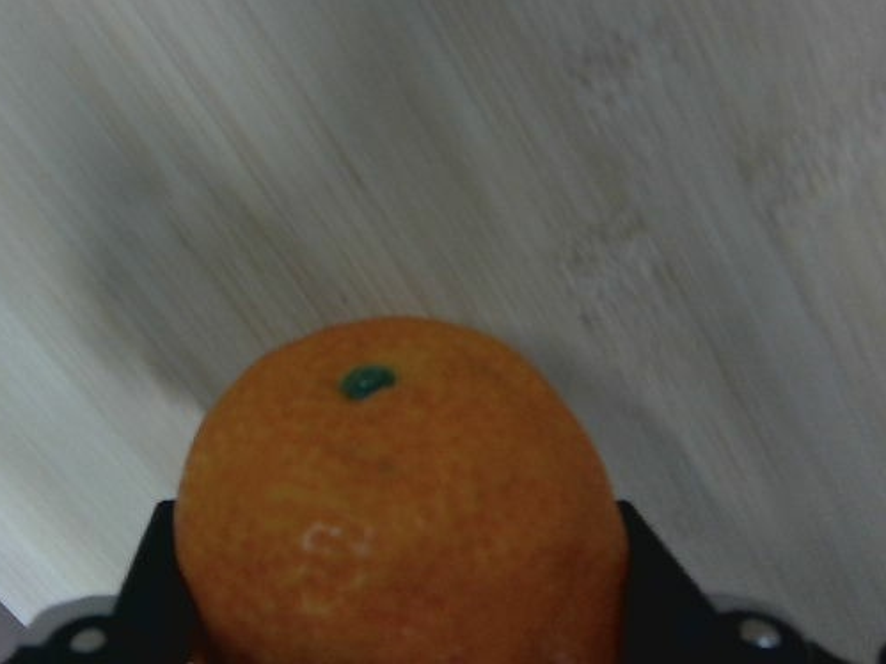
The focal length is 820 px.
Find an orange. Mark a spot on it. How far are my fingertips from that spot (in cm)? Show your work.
Where the fingertips would meet: at (389, 535), depth ≈ 16.0 cm
Orange: at (395, 499), depth ≈ 11.1 cm
Ahead = object depth − fingertip depth = 11.1 − 16.0 = -4.9 cm
Right of the fingertips ≈ -0.3 cm
Down from the fingertips ≈ -2.3 cm
Straight-line distance = √(ahead² + right² + down²) = √((-4.9)² + (-0.3)² + (-2.3)²) = 5.4 cm
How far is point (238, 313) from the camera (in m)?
0.17
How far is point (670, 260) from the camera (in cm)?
16.6
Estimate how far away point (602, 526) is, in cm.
12.3
